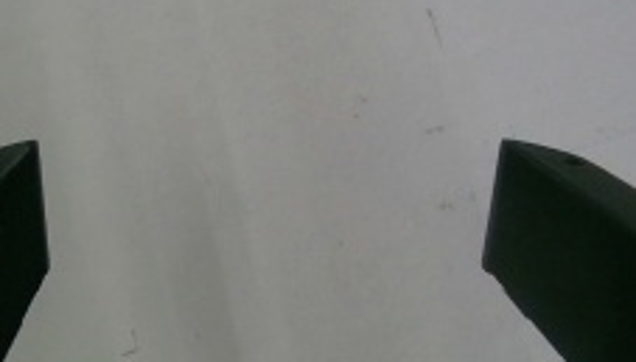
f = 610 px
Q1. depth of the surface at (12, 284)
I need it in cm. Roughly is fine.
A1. 8 centimetres

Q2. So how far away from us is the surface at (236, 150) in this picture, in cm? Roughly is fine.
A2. 21 centimetres

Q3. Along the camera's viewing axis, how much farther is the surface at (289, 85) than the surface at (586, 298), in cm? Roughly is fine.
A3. 13 centimetres

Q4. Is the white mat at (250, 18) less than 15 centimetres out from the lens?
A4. No

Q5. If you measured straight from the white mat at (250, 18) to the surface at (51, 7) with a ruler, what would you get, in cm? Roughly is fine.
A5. 7 centimetres

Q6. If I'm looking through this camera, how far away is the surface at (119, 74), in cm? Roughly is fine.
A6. 20 centimetres

